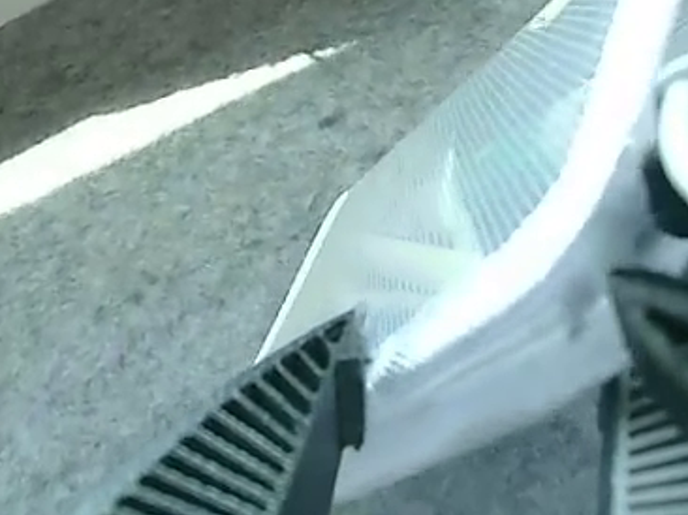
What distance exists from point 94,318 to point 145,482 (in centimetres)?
26.4

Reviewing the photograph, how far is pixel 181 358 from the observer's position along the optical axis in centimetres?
32.8

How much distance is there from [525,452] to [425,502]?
3.5 cm

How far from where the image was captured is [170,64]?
0.429m

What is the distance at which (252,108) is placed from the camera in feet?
1.298

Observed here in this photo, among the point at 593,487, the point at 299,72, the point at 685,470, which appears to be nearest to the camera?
the point at 685,470

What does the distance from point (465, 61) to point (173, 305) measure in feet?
0.546

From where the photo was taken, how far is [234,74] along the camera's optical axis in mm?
413

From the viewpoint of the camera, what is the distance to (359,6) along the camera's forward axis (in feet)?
1.370

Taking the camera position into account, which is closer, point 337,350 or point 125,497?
point 125,497

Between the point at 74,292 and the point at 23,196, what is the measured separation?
69mm

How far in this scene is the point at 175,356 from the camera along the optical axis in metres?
0.330

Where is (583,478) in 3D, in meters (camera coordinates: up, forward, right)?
(-0.068, 0.264, 0.074)

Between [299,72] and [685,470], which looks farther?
[299,72]

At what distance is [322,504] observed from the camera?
0.370 feet

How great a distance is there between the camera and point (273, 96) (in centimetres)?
39.7

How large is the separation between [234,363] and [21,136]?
188 millimetres

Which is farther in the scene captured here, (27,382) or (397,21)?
(397,21)

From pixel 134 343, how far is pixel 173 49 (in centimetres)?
17.0

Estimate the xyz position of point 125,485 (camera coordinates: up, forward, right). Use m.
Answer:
(-0.025, 0.098, -0.024)

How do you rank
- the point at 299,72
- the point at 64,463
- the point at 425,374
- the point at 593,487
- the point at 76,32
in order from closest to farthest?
1. the point at 425,374
2. the point at 593,487
3. the point at 64,463
4. the point at 299,72
5. the point at 76,32

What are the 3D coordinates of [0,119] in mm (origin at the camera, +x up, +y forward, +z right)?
(70, 437, -172)

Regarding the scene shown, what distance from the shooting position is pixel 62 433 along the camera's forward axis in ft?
1.070
